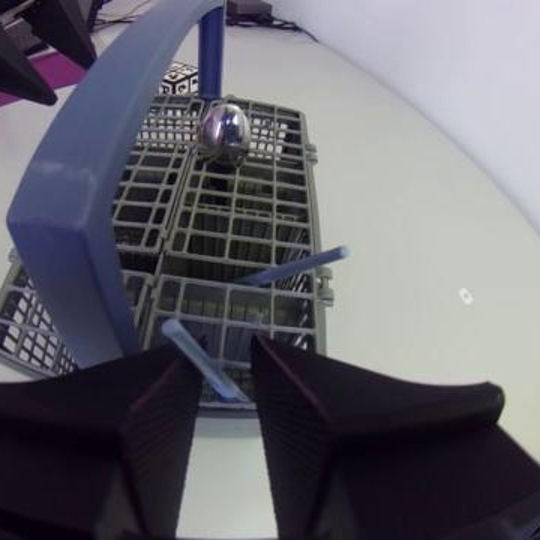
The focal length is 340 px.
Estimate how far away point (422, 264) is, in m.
0.318
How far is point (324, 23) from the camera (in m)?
0.696
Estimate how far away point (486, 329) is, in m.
0.275
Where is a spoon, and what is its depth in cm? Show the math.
Pixel: (222, 128)
Edges: (198, 130), (250, 138)
Size in the image = √((250 - 198)² + (138 - 130)²) = 53 px
Physical size ≈ 3.0 cm
Distance = focal length · physical size / size in the image = 340 · 3.0 / 53 = 19.2 cm
